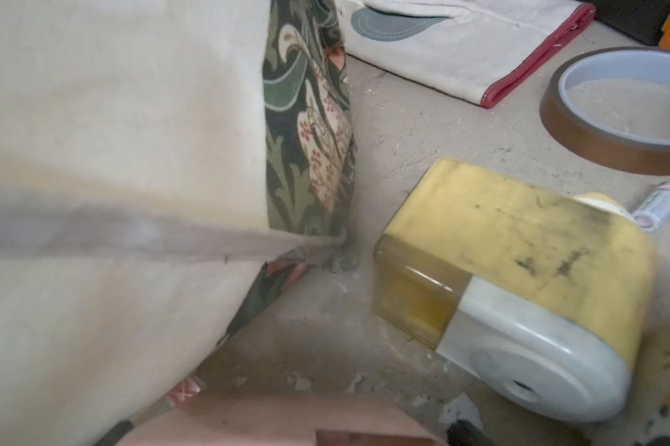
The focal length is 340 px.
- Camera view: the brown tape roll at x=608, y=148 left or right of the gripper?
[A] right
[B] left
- [A]
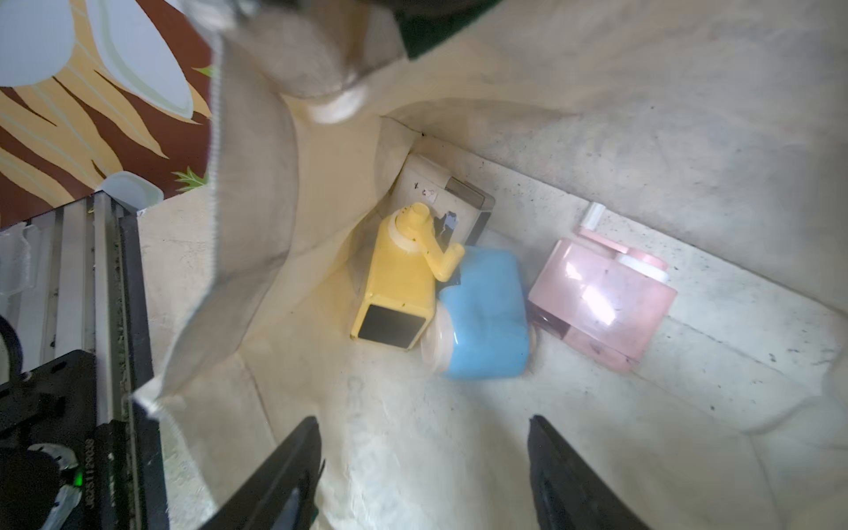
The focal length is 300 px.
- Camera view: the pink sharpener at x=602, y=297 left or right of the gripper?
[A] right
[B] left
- [A]
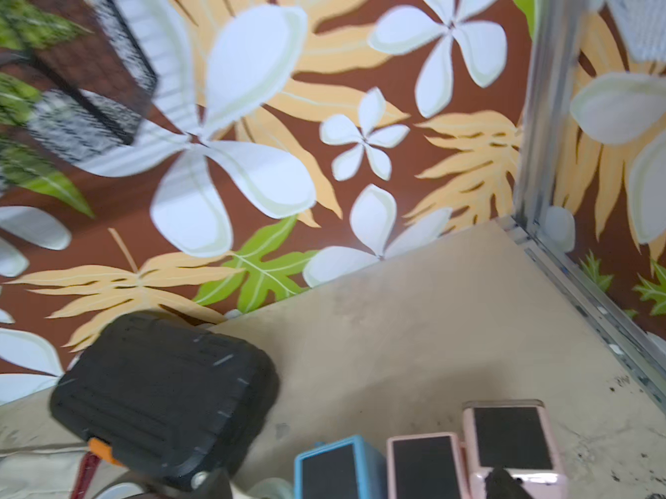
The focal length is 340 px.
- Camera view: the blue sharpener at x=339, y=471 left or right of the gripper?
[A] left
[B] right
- [A]
